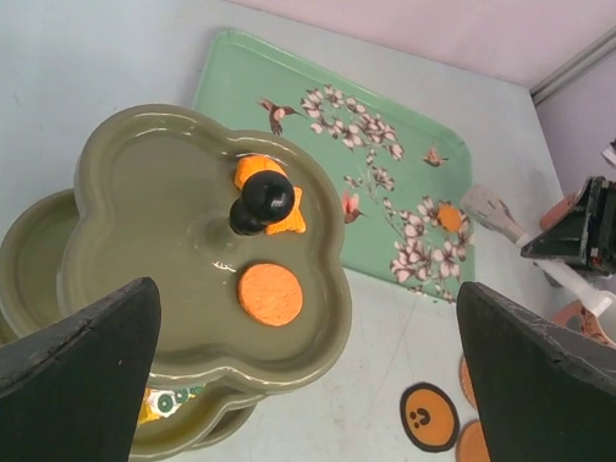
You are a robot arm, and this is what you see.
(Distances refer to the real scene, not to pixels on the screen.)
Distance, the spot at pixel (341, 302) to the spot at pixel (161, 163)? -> ~14.9 centimeters
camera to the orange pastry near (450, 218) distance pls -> ~79.9 centimeters
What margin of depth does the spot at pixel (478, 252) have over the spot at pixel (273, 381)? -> ~50.4 centimeters
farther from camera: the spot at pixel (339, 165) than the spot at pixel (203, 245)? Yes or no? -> Yes
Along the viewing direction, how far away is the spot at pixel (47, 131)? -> ~57.4 centimeters
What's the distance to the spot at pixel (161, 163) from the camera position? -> ~33.6 centimeters
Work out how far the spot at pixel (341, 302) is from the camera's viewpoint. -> ~35.5 centimeters
